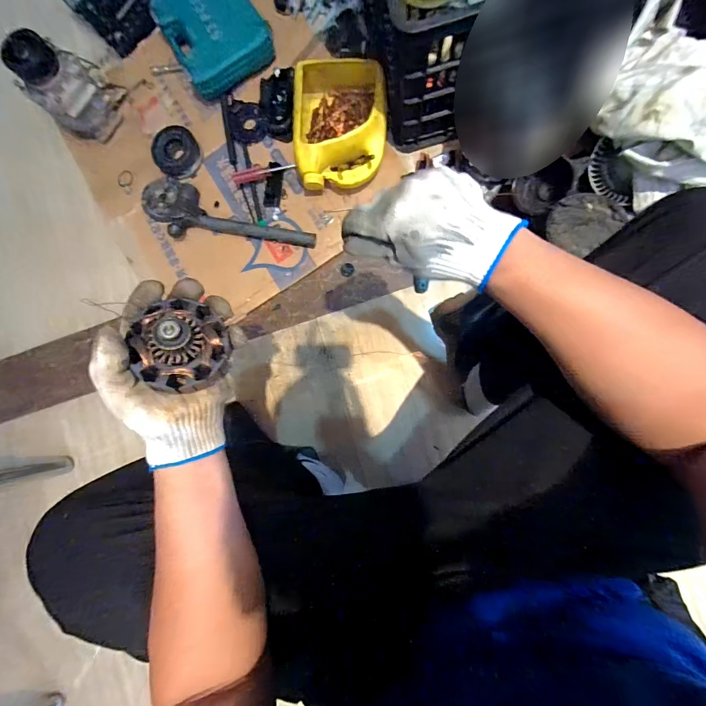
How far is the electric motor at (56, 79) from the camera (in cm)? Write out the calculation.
Opposite edges: (5, 37), (118, 127)
Real size ≈ 31.1 cm
Size in pixels = √((118 - 5)² + (127 - 37)²) = 144 px
Focal length ≈ 350 px
Depth = focal length × real size / size in pixels = 350 × 31.1 / 144 = 75.6 cm
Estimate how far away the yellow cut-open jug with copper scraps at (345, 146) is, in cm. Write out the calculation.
Opposite edges: (339, 59), (339, 189)
Real size ≈ 26.4 cm
Size in pixels = 189 - 59 = 130 px
Depth = focal length × real size / size in pixels = 350 × 26.4 / 130 = 71.1 cm
